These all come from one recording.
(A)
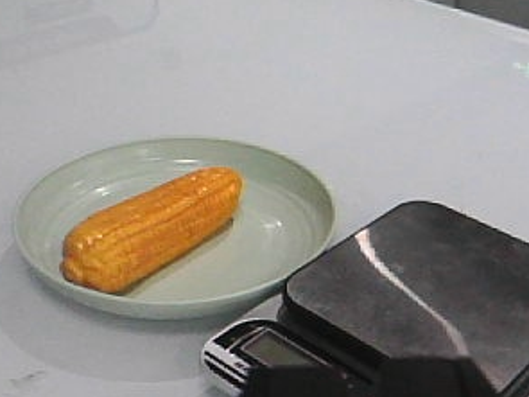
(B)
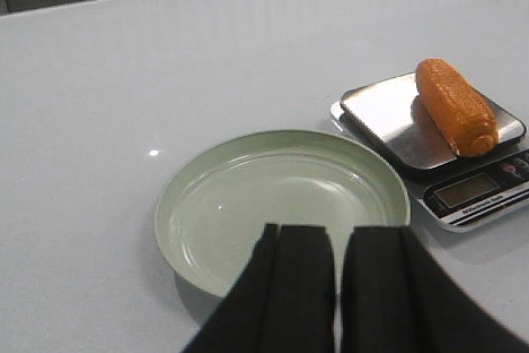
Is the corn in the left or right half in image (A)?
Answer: left
